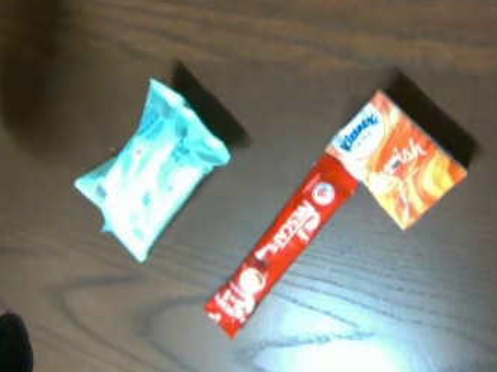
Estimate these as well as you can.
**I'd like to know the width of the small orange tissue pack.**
About 47 millimeters across.

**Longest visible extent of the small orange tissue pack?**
It's about 69 millimeters long.

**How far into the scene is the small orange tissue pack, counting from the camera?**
Roughly 294 millimeters from the viewpoint.

